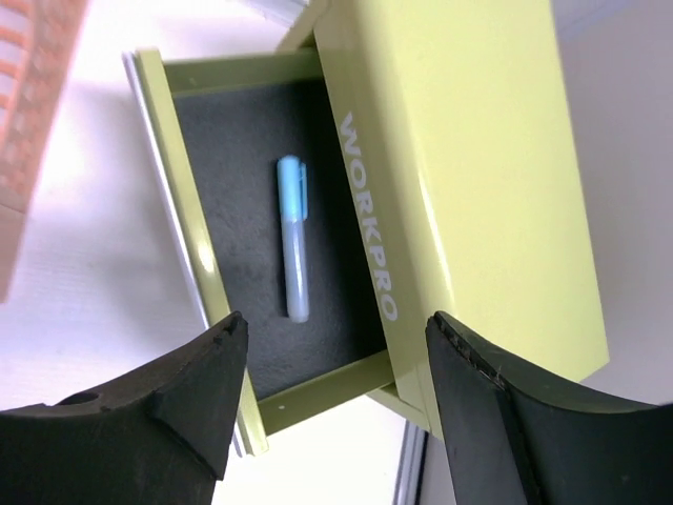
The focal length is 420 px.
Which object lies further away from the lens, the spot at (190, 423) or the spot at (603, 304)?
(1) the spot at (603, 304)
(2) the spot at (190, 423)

1

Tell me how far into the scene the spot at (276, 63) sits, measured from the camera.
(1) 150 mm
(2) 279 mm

2

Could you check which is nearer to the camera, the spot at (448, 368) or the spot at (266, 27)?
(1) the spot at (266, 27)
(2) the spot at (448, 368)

2

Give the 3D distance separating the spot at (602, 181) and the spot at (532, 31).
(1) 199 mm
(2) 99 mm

1

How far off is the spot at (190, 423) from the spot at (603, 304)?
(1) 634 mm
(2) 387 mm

2

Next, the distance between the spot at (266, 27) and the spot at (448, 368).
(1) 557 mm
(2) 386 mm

2

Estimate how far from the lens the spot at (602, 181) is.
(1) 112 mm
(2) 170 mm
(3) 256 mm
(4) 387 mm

4

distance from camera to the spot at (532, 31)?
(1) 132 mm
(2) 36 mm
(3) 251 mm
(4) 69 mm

3

